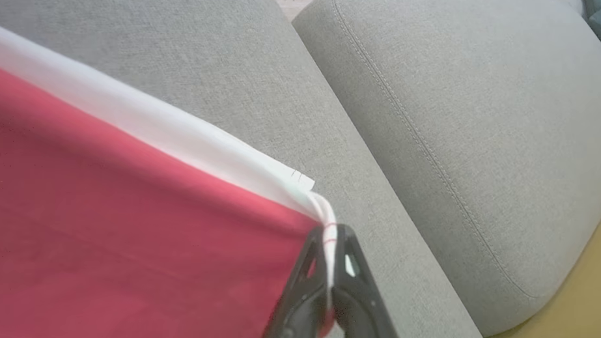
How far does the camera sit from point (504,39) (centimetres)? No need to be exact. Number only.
59
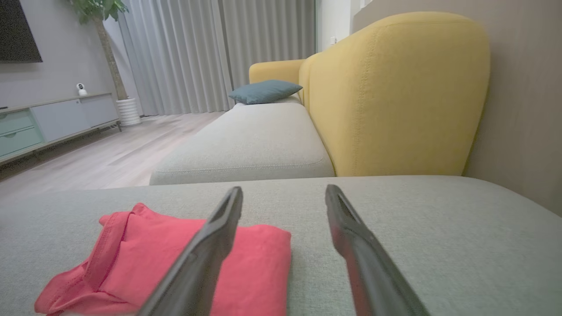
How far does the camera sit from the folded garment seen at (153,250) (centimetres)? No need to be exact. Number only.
19
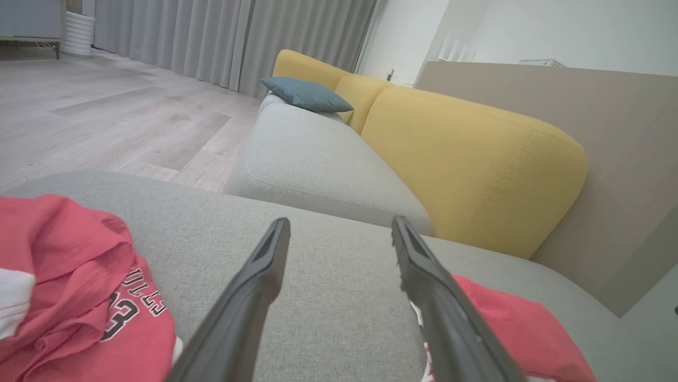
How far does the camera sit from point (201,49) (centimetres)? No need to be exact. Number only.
303
